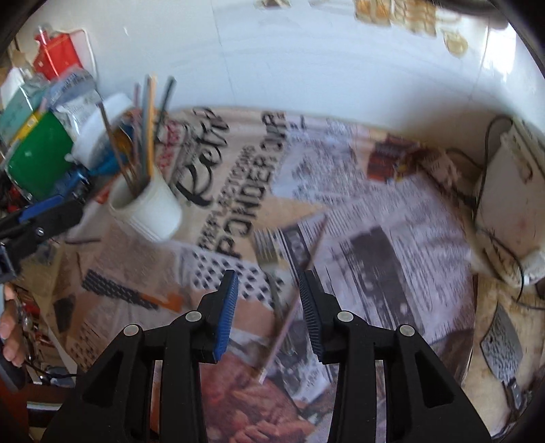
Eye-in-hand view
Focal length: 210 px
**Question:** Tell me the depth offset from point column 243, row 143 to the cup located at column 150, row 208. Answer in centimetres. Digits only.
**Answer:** -14

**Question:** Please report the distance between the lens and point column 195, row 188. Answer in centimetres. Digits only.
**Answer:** 35

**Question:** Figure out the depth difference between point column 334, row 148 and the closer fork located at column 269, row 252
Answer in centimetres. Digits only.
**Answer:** 8

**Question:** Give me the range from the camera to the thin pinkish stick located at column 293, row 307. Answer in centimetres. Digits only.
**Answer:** 24

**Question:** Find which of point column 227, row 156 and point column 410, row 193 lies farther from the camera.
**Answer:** point column 227, row 156

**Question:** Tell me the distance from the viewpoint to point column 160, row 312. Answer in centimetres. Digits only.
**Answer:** 25

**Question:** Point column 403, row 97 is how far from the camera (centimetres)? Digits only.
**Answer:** 25

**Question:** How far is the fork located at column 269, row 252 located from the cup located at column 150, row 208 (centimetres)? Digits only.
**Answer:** 17

